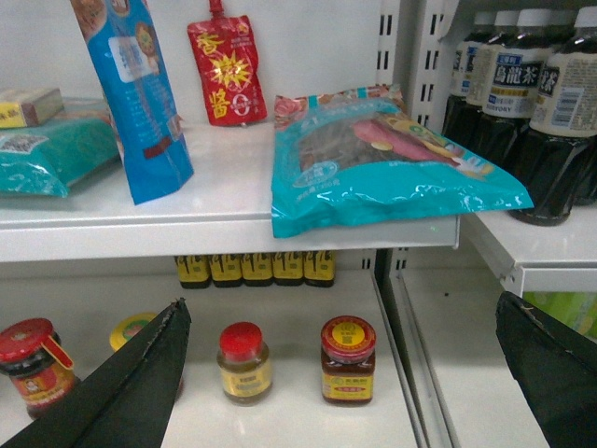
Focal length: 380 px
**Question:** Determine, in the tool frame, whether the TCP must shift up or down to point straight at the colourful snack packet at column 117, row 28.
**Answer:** up

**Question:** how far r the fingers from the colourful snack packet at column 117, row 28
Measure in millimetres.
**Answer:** 312 mm

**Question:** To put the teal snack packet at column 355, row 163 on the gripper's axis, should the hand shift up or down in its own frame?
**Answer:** down

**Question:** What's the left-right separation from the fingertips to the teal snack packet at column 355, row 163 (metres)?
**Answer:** 0.035 m to the right

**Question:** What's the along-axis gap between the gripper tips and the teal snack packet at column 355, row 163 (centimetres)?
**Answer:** 23.4 cm

